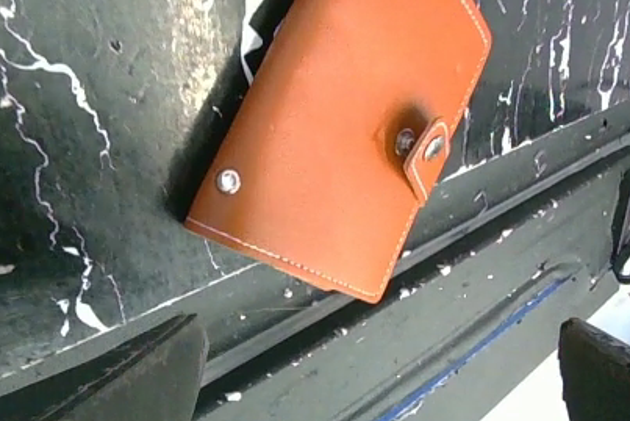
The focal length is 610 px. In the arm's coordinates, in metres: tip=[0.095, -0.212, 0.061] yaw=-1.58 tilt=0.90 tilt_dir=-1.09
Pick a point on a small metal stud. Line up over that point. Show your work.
Small metal stud: pixel (227, 182)
Where the gripper would land: (275, 267)
Gap right in the image: about -0.008 m
Gap up in the image: about 0.026 m
Image right, in the arm's axes = (cos(yaw), sin(yaw)) = (cos(-1.58), sin(-1.58)) = (-0.009, -1.000)
Image up, in the arm's axes = (-sin(yaw), cos(yaw)) = (1.000, -0.009)
Move = gap right * image right + gap up * image up = -0.008 * (-0.009, -1.000) + 0.026 * (1.000, -0.009) = (0.026, 0.008) m
New position = tip + move = (0.095, -0.212) + (0.026, 0.008) = (0.121, -0.204) m
Distance to move = sqrt(0.026^2 + 0.008^2) = 0.027 m
Lined up before moving (within 0.02 m)? 0.027 >= 0.02, so no
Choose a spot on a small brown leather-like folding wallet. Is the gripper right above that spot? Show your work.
Small brown leather-like folding wallet: pixel (335, 151)
Where the gripper would land: (275, 267)
Gap right in the image: about 0.024 m
Gap up in the image: about 0.028 m
Image right, in the arm's axes = (cos(yaw), sin(yaw)) = (cos(-1.58), sin(-1.58)) = (-0.009, -1.000)
Image up, in the arm's axes = (-sin(yaw), cos(yaw)) = (1.000, -0.009)
Move = gap right * image right + gap up * image up = 0.024 * (-0.009, -1.000) + 0.028 * (1.000, -0.009) = (0.028, -0.024) m
New position = tip + move = (0.095, -0.212) + (0.028, -0.024) = (0.123, -0.236) m
Distance to move = sqrt(0.028^2 + (-0.024)^2) = 0.037 m
Lined up (within 0.02 m)? 0.037 >= 0.02, so no
